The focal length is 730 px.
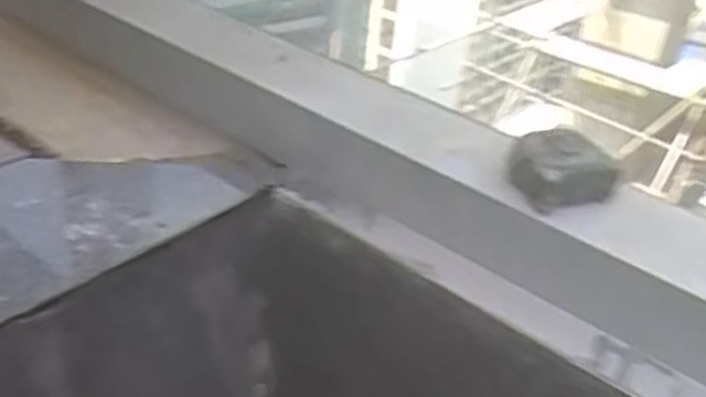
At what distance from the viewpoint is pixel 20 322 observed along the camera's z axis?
1.882ft

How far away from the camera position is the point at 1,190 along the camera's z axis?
2.352 ft

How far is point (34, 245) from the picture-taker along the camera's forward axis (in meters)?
0.65

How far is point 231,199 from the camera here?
74.4cm

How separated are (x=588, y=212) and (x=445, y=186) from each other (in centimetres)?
13.1

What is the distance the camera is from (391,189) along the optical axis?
0.72m

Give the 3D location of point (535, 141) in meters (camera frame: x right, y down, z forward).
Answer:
(0.165, -0.051, 0.660)

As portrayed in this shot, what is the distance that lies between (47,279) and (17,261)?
0.04 meters

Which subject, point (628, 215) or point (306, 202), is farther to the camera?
point (306, 202)

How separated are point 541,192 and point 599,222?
0.182 feet

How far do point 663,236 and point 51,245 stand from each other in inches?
21.05

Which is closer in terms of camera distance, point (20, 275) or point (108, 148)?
point (20, 275)

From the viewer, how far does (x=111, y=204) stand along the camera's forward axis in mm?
720

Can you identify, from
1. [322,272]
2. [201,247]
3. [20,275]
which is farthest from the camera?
[322,272]

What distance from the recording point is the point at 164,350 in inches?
28.85

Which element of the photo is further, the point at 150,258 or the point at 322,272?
the point at 322,272

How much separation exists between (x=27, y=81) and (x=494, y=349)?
2.409 ft

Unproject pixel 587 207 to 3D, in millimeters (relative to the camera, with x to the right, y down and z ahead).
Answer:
(205, 8, 638)

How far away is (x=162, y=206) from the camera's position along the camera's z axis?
0.73 m

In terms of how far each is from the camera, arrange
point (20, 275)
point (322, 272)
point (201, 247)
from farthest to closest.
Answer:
point (322, 272), point (201, 247), point (20, 275)

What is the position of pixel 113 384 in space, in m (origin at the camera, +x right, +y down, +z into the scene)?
(-0.227, 0.176, 0.690)

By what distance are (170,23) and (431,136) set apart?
0.65 meters

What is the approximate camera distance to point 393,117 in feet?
2.53
